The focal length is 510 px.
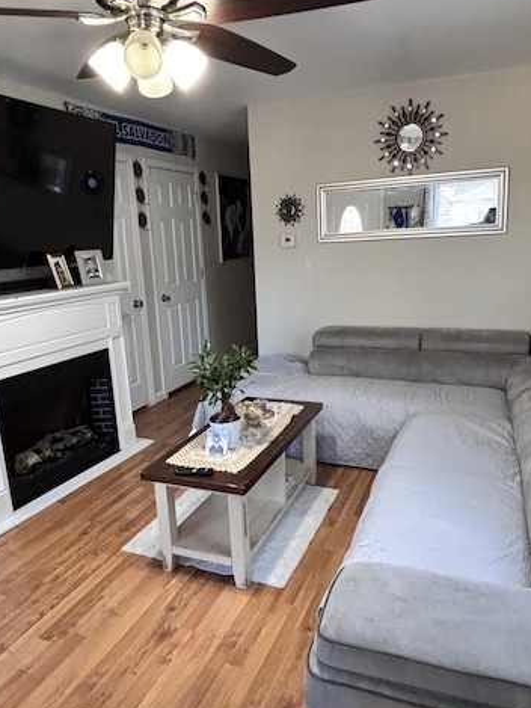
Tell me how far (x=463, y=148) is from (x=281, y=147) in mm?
1307

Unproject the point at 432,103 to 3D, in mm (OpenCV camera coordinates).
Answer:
(1125, -1685, 3431)

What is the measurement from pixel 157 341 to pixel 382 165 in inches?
92.0

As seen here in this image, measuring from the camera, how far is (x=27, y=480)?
2.84 m

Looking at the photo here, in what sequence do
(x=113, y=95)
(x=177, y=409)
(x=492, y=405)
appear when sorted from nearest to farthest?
(x=492, y=405)
(x=113, y=95)
(x=177, y=409)

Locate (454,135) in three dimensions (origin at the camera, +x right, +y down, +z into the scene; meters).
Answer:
(1.28, -1.47, 3.43)

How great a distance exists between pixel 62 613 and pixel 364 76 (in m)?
3.34

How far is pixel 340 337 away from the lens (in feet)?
12.3

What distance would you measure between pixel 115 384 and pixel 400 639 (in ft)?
8.89

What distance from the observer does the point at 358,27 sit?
2400mm

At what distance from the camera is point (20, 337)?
9.00ft

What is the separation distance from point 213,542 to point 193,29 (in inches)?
77.5

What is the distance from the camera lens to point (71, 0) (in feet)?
6.52

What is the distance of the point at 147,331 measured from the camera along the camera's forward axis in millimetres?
4338

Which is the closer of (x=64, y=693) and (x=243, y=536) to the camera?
(x=64, y=693)

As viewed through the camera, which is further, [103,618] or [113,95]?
[113,95]

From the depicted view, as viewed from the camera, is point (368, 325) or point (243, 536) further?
point (368, 325)

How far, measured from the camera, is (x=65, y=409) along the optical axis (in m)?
3.39

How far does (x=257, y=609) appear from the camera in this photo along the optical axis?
1.96m

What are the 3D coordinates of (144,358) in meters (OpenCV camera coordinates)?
(-1.02, 0.04, 4.32)

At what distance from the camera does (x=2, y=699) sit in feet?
5.30

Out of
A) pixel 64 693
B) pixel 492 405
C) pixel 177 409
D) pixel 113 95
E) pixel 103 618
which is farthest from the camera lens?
pixel 177 409

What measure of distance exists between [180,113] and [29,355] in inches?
91.6
